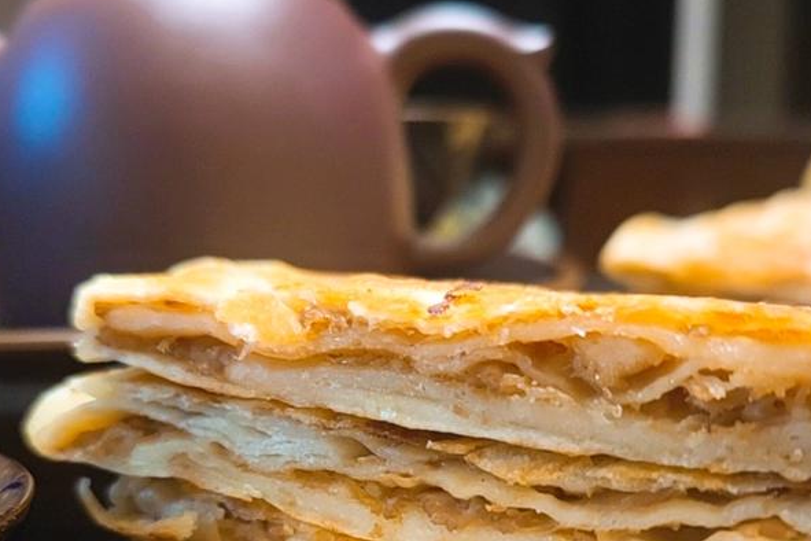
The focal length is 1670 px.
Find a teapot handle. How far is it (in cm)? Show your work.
Location: (519, 87)
Endpoints: (467, 6), (501, 249)
Size in the image = √((501 - 467)² + (249 - 6)²) = 245 px
Actual size ≈ 6.1 cm
Distance = focal length × actual size / size in the image = 1670 × 6.1 / 245 = 41.6 cm
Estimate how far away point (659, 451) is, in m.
0.272
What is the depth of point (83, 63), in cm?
38.0
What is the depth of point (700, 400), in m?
0.267
